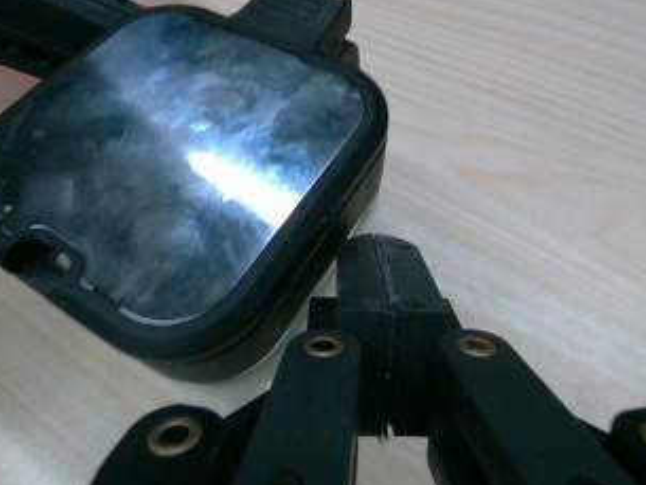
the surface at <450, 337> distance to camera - 7.4 centimetres
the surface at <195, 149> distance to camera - 10.2 centimetres
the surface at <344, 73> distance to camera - 10.9 centimetres
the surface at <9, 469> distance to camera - 14.5 centimetres
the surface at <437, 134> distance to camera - 20.4 centimetres
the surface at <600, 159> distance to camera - 19.3 centimetres
